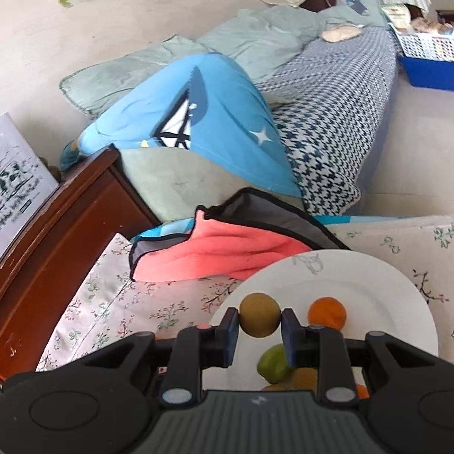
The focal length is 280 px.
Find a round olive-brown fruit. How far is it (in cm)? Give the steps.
Pixel: (258, 309)
Endpoints: (259, 293), (259, 337)
Size in pixels = 337 - 293 = 44 px
Real size: about 2.4 cm
Distance = focal length * real size / size in pixels = 280 * 2.4 / 44 = 15.3 cm
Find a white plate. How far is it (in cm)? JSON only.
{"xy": [378, 297], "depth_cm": 21.6}
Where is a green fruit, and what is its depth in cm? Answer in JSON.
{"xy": [273, 367], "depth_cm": 19.5}
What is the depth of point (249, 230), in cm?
31.4
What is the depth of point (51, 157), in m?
0.613
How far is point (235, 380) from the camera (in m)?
0.222
